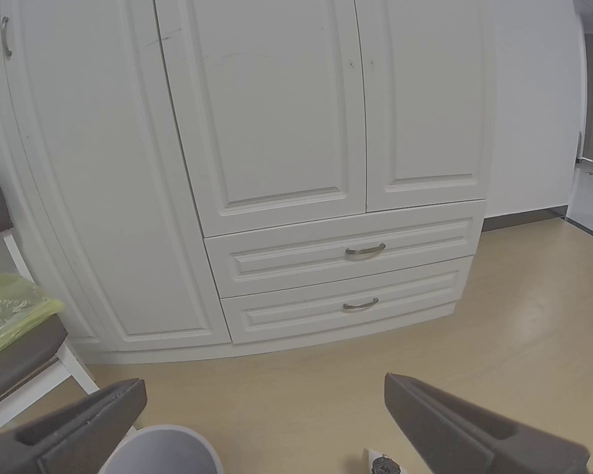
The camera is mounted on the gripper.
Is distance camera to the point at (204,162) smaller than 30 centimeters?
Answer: No.
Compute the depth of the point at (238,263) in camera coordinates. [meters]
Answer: Close to 0.632 meters.
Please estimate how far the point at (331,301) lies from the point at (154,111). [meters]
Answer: Somewhere around 0.655 meters.
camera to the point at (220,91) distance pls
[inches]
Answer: It's 18.3 inches away.
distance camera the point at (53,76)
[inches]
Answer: That's 14.1 inches.
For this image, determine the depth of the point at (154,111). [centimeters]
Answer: The depth is 45.1 centimeters.
